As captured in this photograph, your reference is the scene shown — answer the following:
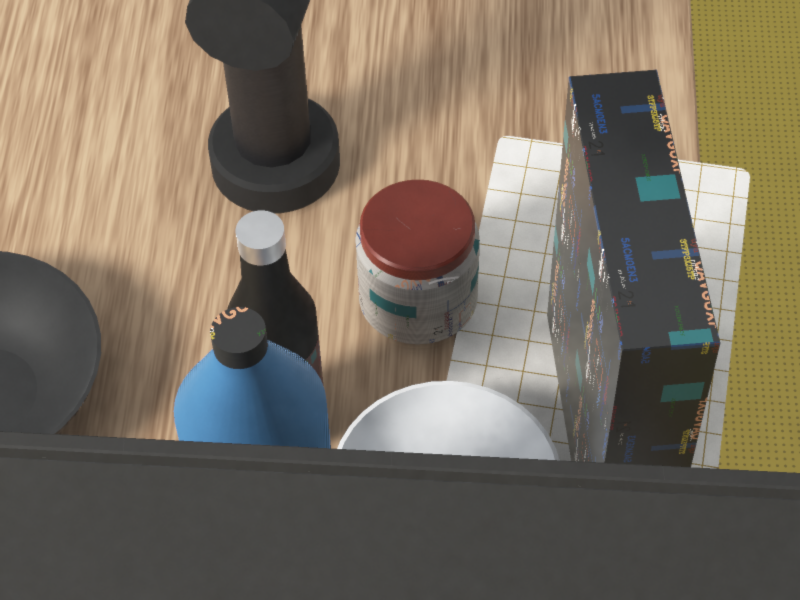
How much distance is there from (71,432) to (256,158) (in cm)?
25.7

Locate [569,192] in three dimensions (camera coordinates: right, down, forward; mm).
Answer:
(111, -70, 1158)

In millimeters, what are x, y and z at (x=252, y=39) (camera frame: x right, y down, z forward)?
(-103, -182, 1242)

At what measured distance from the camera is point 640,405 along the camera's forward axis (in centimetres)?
104.9

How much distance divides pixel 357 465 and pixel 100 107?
0.798 metres

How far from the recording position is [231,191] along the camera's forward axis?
1.387 meters

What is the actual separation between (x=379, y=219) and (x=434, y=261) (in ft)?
0.178

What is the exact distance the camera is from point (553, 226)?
138.4cm

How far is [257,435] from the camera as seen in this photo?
986mm

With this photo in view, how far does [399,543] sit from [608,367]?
0.302 metres

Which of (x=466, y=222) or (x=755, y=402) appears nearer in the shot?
(x=466, y=222)

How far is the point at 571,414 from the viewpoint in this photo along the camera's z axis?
1.240 meters

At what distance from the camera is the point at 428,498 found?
751 millimetres

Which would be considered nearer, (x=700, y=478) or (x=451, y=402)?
(x=700, y=478)

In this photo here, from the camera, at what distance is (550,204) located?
4.582 ft

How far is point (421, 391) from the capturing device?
4.107 ft

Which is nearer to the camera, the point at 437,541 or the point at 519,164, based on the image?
the point at 437,541
